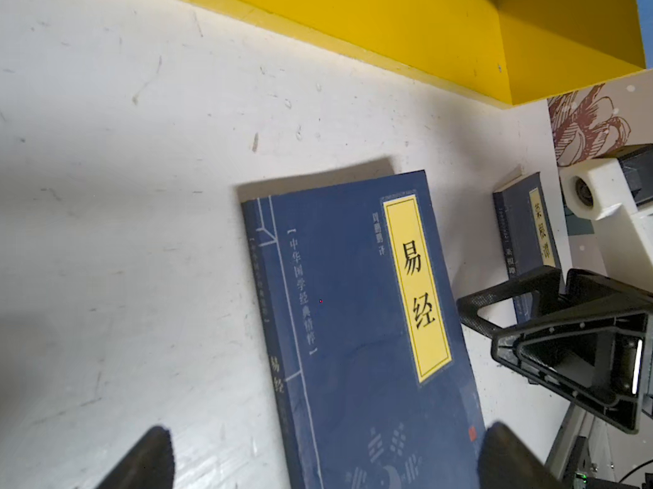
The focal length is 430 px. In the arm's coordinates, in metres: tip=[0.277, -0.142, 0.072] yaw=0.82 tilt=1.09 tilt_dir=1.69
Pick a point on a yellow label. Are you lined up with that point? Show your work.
Yellow label: at (409, 251)
Where the gripper would land if lowered vertically: (164, 415)
Offset right in the picture: about 0.127 m
Offset up in the picture: about 0.062 m
Picture right, in the arm's axes = (cos(yaw), sin(yaw)) = (cos(0.82), sin(0.82)) = (0.682, 0.731)
Picture up, in the arm's axes = (-sin(yaw), cos(yaw)) = (-0.731, 0.682)
Move = offset right * picture right + offset up * picture up = 0.127 * (0.682, 0.731) + 0.062 * (-0.731, 0.682) = (0.041, 0.135) m
New position = tip + move = (0.277, -0.142) + (0.041, 0.135) = (0.318, -0.007) m
Distance to move = sqrt(0.041^2 + 0.135^2) = 0.141 m
Lined up (within 0.02 m)? 0.141 >= 0.02, so no
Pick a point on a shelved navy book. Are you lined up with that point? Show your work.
Shelved navy book: at (380, 416)
Where the gripper would land if lowered vertically: (164, 415)
Offset right in the picture: about 0.101 m
Offset up in the picture: about -0.012 m
Picture right, in the arm's axes = (cos(yaw), sin(yaw)) = (cos(0.82), sin(0.82)) = (0.682, 0.731)
Picture up, in the arm's axes = (-sin(yaw), cos(yaw)) = (-0.731, 0.682)
Move = offset right * picture right + offset up * picture up = 0.101 * (0.682, 0.731) + (-0.012) * (-0.731, 0.682) = (0.078, 0.066) m
New position = tip + move = (0.277, -0.142) + (0.078, 0.066) = (0.355, -0.076) m
Distance to move = sqrt(0.078^2 + 0.066^2) = 0.102 m
Lined up (within 0.02 m)? 0.102 >= 0.02, so no
